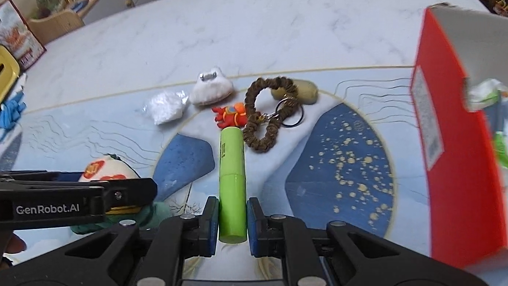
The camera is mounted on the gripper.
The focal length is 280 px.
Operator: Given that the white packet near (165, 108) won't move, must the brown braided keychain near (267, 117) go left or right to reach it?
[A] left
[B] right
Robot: A
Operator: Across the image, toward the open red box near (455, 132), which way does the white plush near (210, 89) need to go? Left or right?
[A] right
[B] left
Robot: A
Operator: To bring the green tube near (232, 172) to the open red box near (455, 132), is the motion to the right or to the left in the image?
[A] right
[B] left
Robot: A
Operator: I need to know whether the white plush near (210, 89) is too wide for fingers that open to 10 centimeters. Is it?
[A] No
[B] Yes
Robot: A
